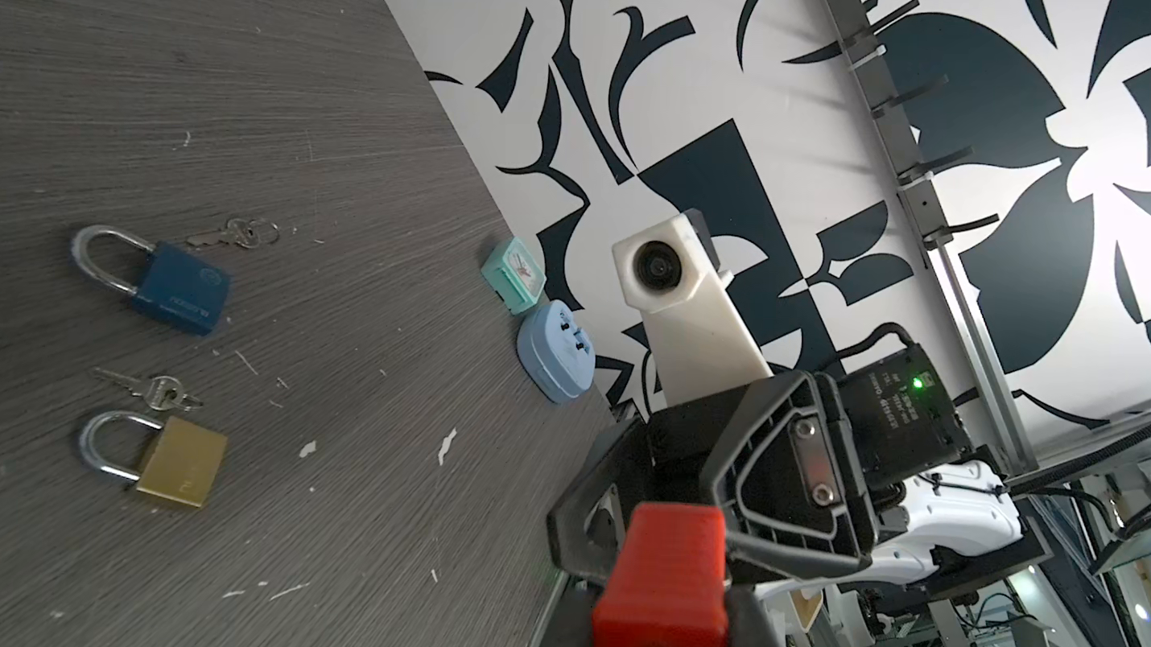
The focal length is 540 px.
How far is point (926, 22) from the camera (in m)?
0.586
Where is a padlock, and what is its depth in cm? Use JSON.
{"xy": [180, 294], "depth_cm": 27.5}
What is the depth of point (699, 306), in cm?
22.9
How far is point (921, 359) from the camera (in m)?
0.265
